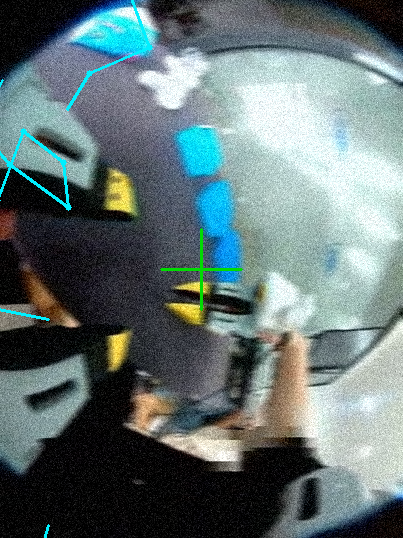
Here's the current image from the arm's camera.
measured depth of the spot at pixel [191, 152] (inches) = 12.9
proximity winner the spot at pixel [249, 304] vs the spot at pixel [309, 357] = spot at pixel [249, 304]
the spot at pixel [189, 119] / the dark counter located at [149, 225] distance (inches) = 14.6
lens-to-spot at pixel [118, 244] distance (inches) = 7.2
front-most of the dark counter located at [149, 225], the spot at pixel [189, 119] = dark counter located at [149, 225]
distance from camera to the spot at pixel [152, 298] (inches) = 9.5
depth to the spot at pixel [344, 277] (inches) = 32.5
